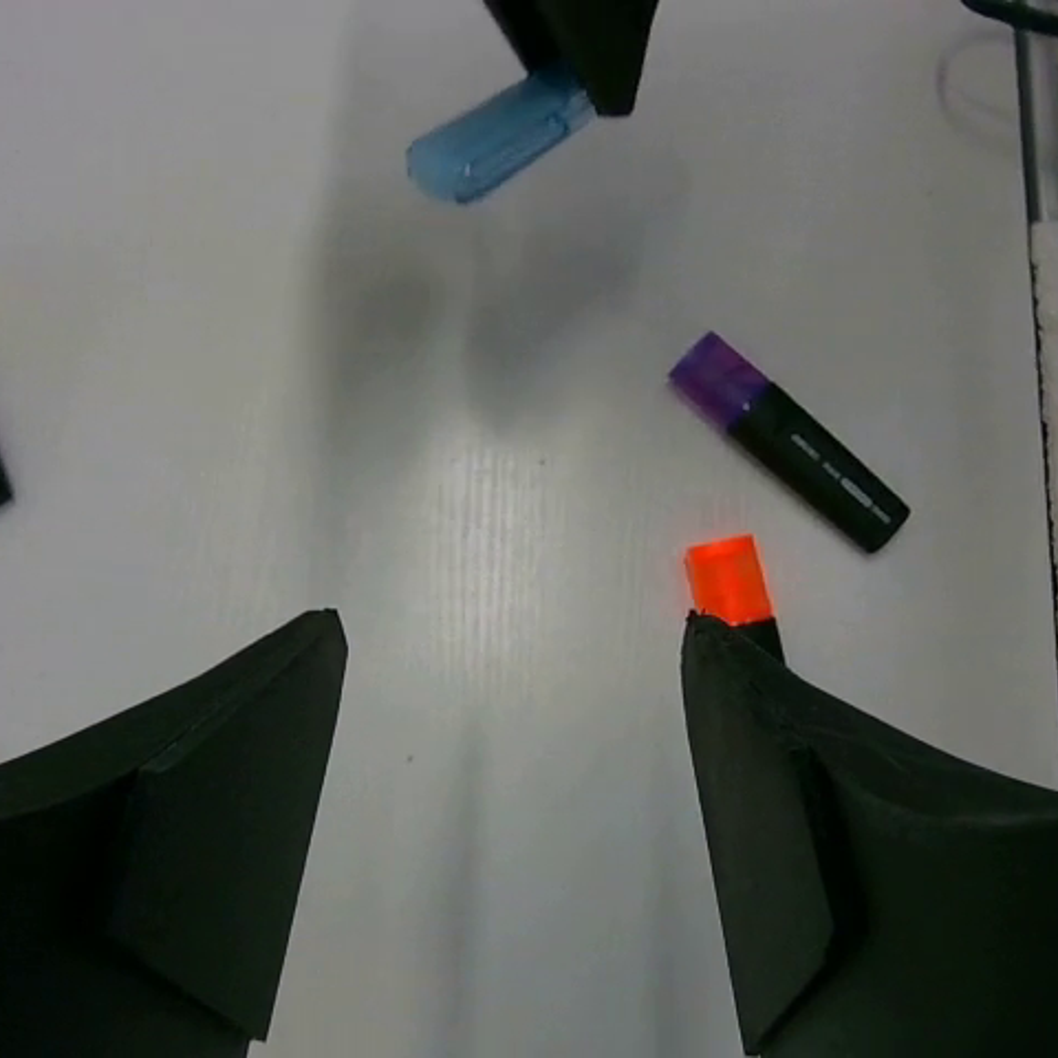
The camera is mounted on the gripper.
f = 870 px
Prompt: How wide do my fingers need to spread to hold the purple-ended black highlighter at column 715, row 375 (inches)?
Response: Around 1.0 inches, I'd say.

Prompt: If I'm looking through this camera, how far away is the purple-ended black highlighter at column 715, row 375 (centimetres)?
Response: Maybe 33.2 centimetres.

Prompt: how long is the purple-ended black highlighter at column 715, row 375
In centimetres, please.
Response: I make the purple-ended black highlighter at column 715, row 375 about 10.4 centimetres.

